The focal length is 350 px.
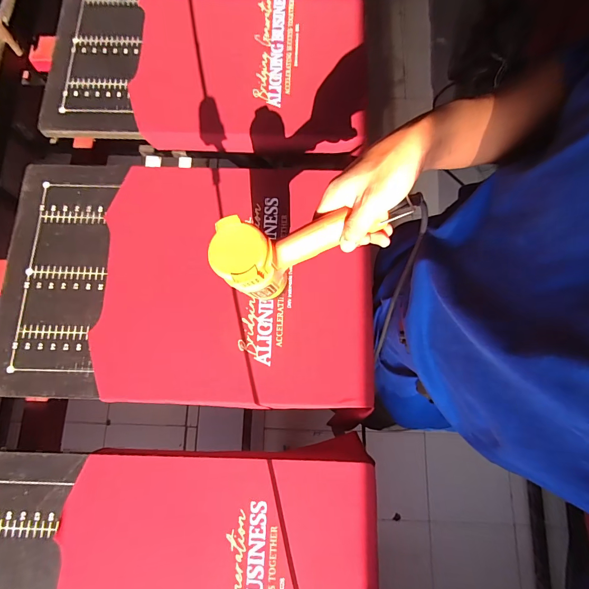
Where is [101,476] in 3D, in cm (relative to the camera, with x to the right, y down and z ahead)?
(-27.9, 26.3, 46.8)

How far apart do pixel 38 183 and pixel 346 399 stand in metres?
0.64

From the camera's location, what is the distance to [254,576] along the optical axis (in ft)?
1.45

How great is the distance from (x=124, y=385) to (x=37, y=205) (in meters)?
0.36

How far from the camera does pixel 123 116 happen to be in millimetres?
675

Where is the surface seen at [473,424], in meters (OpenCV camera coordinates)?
(0.189, 0.140, 0.364)

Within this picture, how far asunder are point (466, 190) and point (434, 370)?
0.22m

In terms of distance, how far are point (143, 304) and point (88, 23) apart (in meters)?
0.61

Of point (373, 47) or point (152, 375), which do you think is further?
point (373, 47)

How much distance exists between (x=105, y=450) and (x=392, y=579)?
4.290 ft

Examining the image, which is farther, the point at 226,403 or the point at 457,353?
the point at 226,403

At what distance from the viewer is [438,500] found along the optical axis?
127.9 centimetres

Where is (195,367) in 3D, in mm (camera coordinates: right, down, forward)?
(-158, 120, 540)

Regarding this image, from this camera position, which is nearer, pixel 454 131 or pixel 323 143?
pixel 454 131

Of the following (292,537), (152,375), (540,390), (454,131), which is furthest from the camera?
(152,375)

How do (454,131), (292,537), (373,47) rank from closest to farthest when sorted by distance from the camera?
(454,131), (292,537), (373,47)

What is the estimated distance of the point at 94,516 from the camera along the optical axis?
0.46m

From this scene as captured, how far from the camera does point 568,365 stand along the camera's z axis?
227 mm

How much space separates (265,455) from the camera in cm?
49.7

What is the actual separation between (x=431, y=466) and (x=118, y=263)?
1.32 metres

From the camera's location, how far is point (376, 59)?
5.910 feet

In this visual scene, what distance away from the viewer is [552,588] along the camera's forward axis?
1032 mm

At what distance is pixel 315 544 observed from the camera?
46.4cm
